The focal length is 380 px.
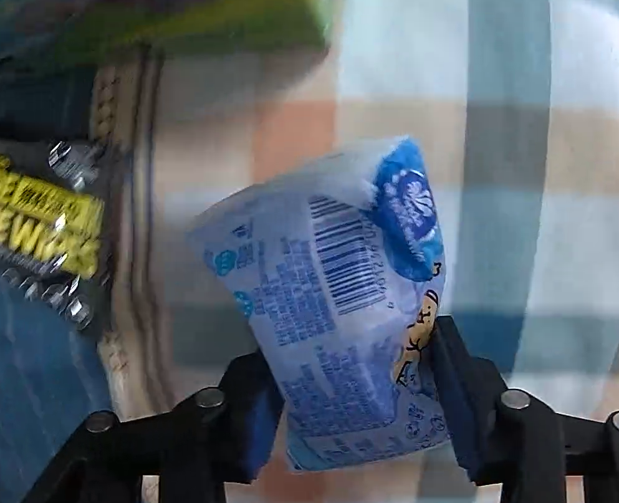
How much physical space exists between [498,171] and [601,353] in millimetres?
79

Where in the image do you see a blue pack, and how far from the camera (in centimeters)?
(346, 301), 8.6 centimeters

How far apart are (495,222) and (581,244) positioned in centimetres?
3.2

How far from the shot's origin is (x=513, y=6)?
0.300 feet

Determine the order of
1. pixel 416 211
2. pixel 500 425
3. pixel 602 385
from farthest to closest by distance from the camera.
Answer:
pixel 602 385 > pixel 416 211 > pixel 500 425

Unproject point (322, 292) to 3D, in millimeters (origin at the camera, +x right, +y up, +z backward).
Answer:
(3, -9, -86)

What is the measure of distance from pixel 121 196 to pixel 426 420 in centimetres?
12.6

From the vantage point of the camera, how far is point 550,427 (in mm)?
59

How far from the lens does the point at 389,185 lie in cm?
8.4

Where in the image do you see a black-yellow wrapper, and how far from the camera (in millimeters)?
(34,227), 133 millimeters

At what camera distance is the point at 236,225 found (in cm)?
9.2

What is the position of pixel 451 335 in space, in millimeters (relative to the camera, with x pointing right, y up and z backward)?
(37, -23, -95)

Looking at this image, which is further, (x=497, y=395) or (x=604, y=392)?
(x=604, y=392)

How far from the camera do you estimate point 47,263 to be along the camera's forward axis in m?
0.136

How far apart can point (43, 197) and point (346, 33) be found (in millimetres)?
134

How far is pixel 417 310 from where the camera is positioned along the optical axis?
0.091 m

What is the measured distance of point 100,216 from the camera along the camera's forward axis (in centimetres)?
13.3

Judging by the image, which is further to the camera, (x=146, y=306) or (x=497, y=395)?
(x=146, y=306)

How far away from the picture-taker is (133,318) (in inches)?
5.53
